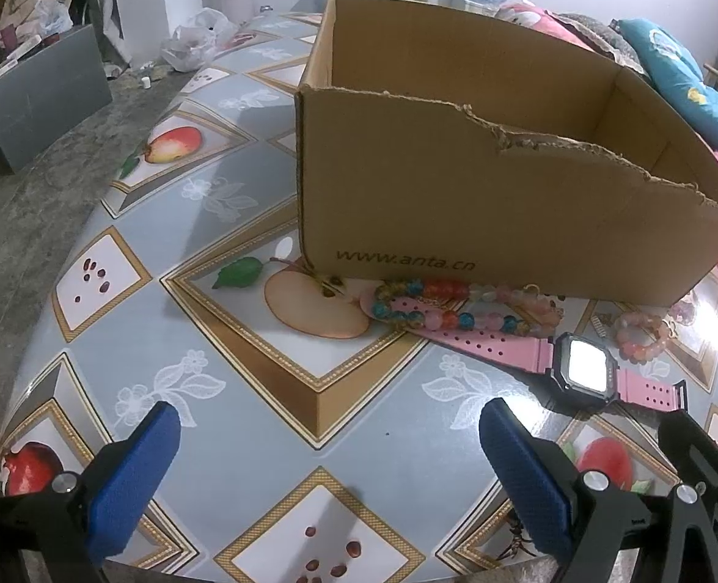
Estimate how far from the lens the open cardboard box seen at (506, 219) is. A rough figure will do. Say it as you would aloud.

Seventeen centimetres

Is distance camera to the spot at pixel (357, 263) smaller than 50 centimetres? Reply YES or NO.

YES

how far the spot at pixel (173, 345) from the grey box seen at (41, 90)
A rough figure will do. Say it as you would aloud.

One hundred fifty-two centimetres

